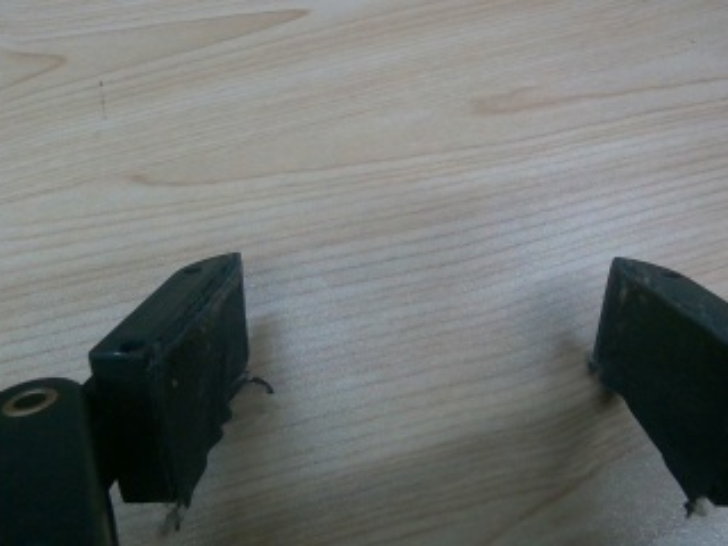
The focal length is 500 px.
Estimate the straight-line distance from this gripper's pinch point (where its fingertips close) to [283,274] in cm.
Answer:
3.2

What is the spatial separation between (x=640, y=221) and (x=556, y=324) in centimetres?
3.7

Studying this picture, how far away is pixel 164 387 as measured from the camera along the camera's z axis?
64 mm

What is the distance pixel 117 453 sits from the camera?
0.213ft

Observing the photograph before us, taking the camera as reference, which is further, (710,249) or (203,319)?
(710,249)

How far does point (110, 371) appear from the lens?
6.2 centimetres

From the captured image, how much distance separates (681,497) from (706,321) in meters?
0.04

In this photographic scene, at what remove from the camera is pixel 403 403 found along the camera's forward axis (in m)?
0.10

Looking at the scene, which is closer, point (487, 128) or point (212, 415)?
point (212, 415)

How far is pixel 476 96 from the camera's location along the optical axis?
5.44 inches

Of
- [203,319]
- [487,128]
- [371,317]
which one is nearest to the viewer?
[203,319]

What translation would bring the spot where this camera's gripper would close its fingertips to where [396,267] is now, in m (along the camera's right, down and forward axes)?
(-0.005, -0.009, 0.001)

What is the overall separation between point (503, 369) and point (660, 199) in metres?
0.06

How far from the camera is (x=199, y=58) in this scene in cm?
14.7

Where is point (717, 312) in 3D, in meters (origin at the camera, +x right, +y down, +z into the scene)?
(0.051, 0.006, 0.070)

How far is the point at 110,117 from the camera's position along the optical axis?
0.14 m

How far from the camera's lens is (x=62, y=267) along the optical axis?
115 mm

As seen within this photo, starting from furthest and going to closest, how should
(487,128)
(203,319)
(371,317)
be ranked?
(487,128) → (371,317) → (203,319)

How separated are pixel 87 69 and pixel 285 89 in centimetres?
5.9

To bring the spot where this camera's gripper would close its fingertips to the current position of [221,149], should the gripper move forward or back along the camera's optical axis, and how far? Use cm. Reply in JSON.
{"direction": "forward", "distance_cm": 1.8}

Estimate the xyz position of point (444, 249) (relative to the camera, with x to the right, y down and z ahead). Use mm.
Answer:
(19, -6, 116)

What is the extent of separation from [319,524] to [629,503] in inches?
2.27

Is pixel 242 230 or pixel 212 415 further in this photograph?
pixel 242 230

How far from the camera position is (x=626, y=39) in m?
0.15

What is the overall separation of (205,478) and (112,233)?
2.46 inches

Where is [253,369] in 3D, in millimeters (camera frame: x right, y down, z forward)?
(-23, 20, 104)

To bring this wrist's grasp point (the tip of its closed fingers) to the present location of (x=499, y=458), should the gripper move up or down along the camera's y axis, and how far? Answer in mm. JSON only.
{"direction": "down", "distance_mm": 28}
